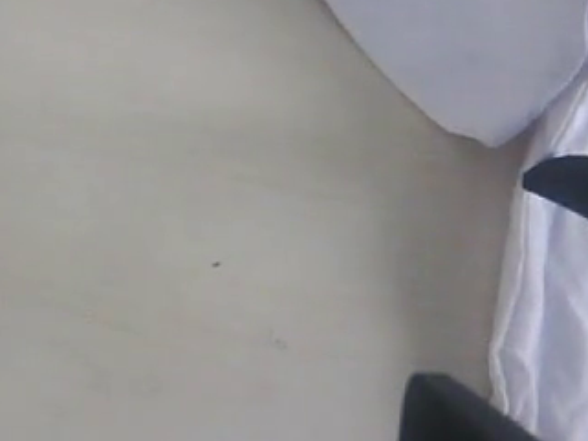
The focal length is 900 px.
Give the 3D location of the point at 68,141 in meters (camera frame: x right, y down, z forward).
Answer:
(-0.055, -0.019, 0.216)

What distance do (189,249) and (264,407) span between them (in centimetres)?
4.3

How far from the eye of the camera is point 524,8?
28.8 cm

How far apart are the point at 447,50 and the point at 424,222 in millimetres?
55

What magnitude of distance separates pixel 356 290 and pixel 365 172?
33mm

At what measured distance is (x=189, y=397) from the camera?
0.701ft

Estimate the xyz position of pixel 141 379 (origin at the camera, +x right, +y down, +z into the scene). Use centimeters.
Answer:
(-3.6, 3.8, 20.9)

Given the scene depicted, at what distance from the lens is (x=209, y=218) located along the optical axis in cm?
22.8

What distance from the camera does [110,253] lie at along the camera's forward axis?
213mm

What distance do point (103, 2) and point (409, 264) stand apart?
0.108 m

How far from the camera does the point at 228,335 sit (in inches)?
8.75

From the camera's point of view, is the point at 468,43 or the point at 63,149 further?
the point at 468,43

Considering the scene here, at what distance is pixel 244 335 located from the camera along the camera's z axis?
0.736ft

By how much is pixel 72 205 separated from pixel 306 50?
83 mm

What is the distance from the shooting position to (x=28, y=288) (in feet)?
0.663

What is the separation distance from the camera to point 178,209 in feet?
0.736

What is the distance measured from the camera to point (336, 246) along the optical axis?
0.243 m

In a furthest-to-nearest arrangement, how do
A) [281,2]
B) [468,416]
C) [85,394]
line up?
[281,2], [85,394], [468,416]

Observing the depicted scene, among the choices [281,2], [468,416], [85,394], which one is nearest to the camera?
[468,416]

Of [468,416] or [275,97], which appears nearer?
[468,416]

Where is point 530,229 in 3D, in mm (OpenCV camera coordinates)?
(67, 3, 270)

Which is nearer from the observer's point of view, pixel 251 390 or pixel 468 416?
pixel 468 416

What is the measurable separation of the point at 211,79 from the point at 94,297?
68 millimetres
